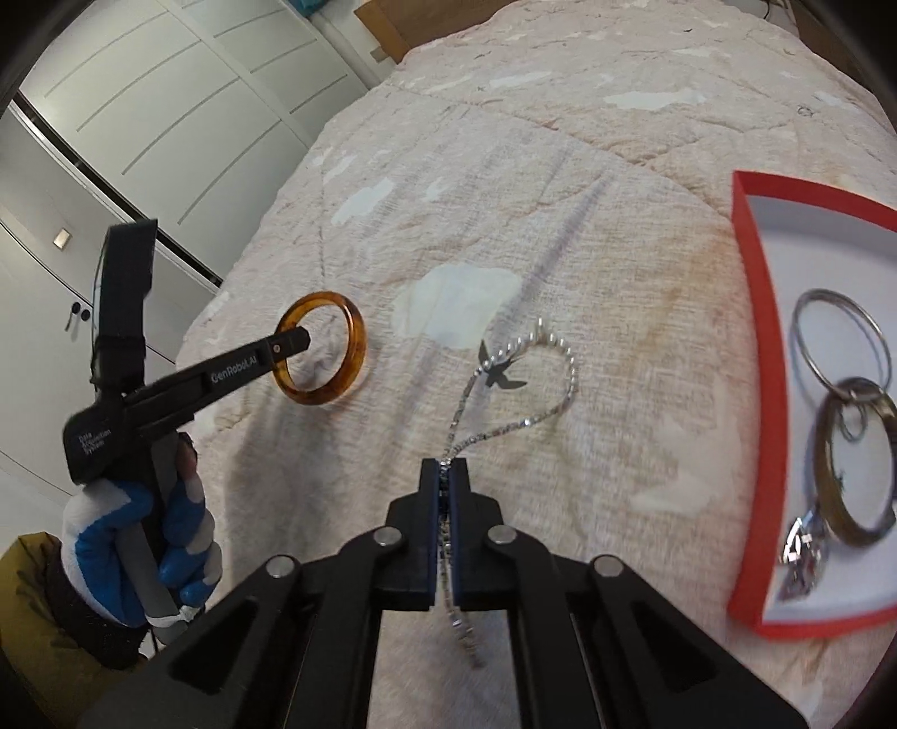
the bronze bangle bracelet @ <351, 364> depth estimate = 21cm
